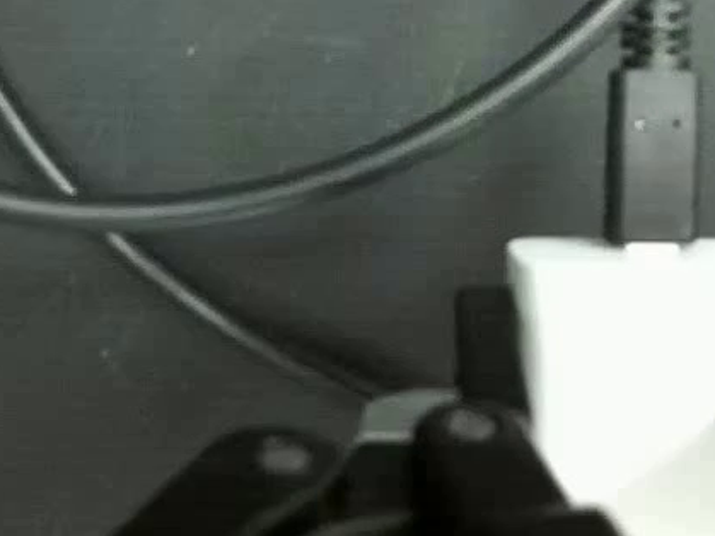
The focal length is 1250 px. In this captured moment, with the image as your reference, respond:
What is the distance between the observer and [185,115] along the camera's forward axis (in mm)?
225

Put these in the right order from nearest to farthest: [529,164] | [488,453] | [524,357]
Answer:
[488,453]
[524,357]
[529,164]

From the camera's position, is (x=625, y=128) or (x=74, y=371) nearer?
(x=625, y=128)

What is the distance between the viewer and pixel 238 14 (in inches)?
8.60

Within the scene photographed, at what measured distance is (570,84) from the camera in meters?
0.219

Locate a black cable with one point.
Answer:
(120, 214)

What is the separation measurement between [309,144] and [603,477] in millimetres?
95

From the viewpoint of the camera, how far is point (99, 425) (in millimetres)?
245

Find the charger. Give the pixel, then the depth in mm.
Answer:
(683, 350), 149 mm

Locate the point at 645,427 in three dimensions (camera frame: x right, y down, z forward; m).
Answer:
(0.035, 0.019, 0.151)

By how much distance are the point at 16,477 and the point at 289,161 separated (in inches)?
3.30

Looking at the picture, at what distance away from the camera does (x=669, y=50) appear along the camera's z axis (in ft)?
0.514

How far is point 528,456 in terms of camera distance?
120 mm

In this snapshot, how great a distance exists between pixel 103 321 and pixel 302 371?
1.52 inches

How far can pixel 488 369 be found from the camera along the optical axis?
5.53 inches

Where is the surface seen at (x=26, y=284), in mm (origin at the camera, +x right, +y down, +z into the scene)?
(-61, 3, 236)

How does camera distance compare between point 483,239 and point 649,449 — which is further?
point 483,239

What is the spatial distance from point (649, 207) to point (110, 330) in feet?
0.386

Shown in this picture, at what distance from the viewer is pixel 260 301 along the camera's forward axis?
235 millimetres
